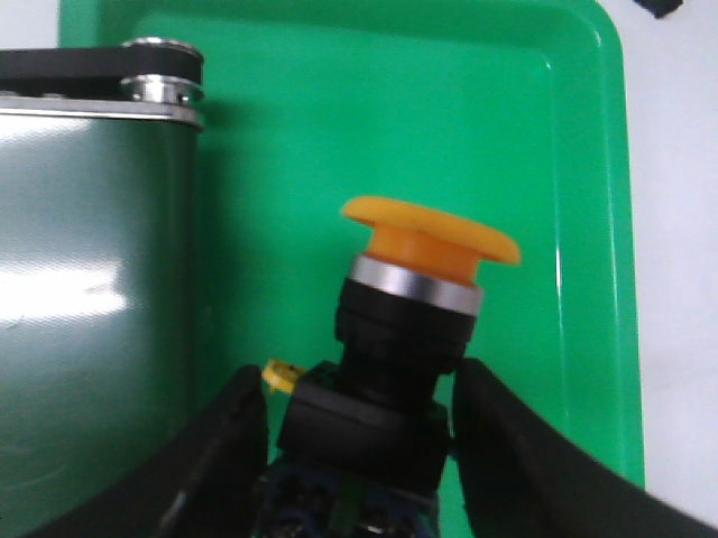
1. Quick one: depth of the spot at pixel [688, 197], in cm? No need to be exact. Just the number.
32
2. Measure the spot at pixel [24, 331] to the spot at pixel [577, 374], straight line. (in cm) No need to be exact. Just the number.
25
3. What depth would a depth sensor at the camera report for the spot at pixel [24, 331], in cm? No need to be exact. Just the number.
17
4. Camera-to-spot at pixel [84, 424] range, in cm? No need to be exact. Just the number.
17
